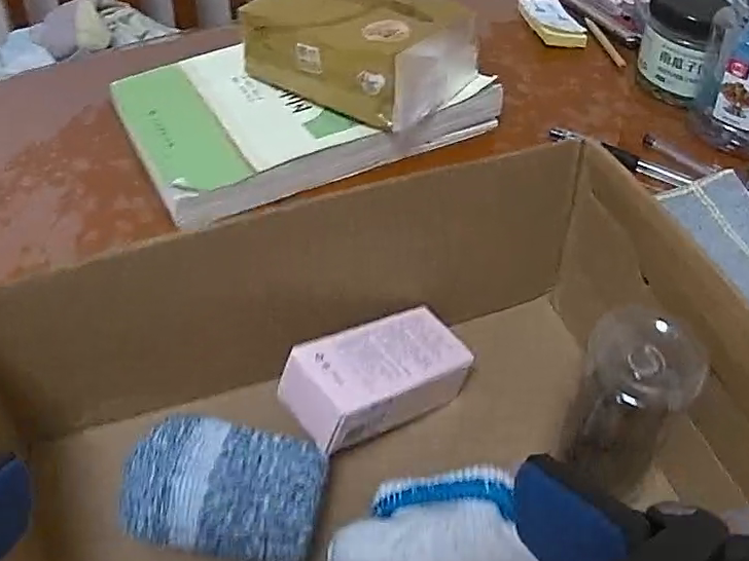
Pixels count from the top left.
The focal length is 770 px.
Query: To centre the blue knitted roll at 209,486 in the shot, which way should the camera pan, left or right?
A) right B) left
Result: B
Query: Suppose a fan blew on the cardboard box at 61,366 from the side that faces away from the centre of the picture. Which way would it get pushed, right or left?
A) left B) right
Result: B
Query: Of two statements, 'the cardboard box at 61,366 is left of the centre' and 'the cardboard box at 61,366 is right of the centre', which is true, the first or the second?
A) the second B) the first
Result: B
